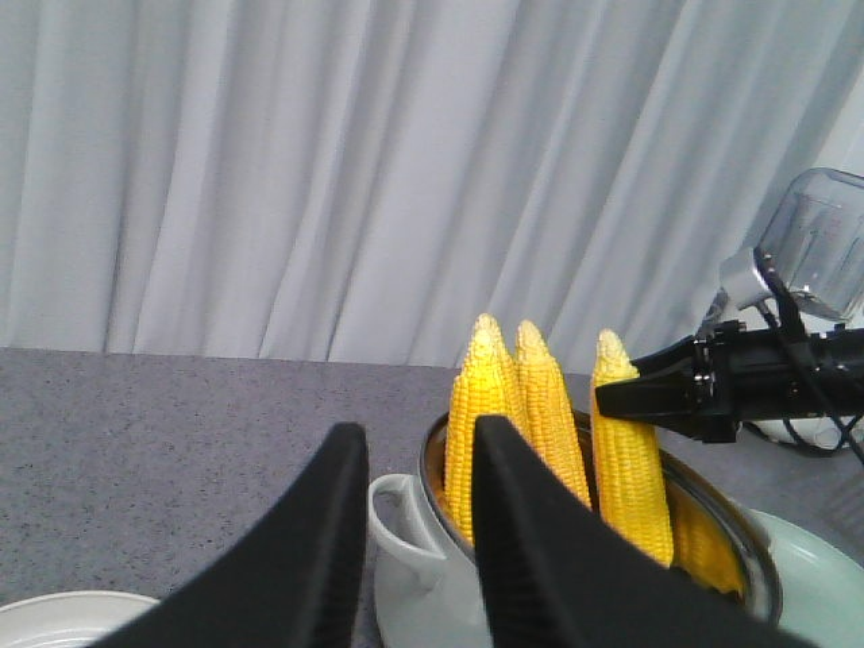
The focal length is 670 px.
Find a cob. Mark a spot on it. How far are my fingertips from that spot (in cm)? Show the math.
Where the fingertips would meet: at (418, 464), depth ≈ 12.0 cm
Cob: at (631, 489), depth ≈ 47.7 cm
Ahead = object depth − fingertip depth = 47.7 − 12.0 = 35.7 cm
Right of the fingertips ≈ 15.2 cm
Down from the fingertips ≈ 10.6 cm
Straight-line distance = √(ahead² + right² + down²) = √(35.7² + 15.2² + 10.6²) = 40.2 cm
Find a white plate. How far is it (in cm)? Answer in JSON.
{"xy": [68, 620], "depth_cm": 39.2}
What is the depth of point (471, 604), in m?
0.37
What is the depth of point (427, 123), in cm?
71.5
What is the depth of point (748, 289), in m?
0.43
